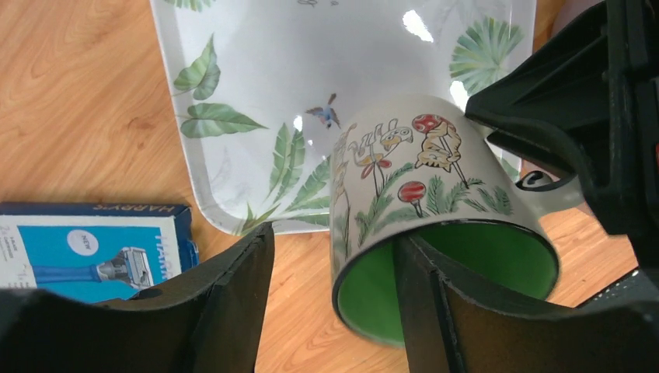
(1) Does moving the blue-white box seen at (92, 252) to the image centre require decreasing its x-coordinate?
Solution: No.
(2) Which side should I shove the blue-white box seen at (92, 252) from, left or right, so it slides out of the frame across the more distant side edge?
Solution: Left.
